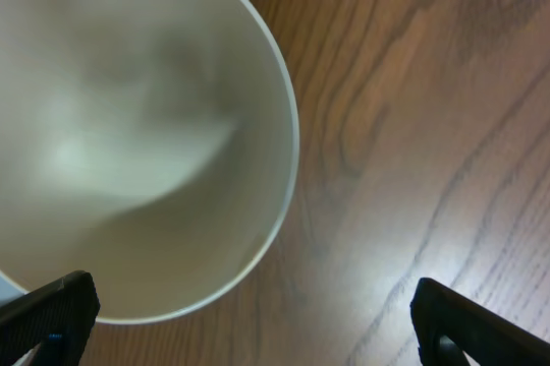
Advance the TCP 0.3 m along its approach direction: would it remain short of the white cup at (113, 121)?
no

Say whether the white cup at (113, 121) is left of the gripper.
yes

